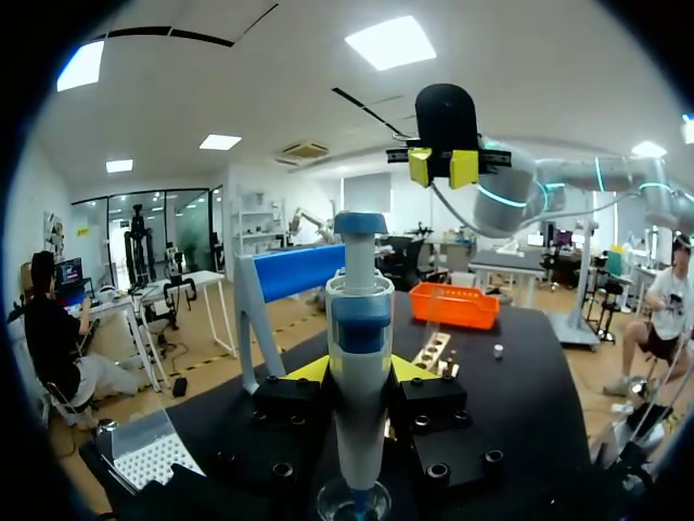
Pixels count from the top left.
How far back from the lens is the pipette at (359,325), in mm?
I'd say 78 mm.
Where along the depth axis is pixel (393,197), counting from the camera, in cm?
I'd estimate 577.3 cm.
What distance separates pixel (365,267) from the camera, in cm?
It's 8.4 cm away.
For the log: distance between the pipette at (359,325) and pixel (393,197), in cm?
Around 609.2 cm.
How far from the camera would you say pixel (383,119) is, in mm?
It's 2797 mm away.
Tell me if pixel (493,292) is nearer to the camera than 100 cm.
No.
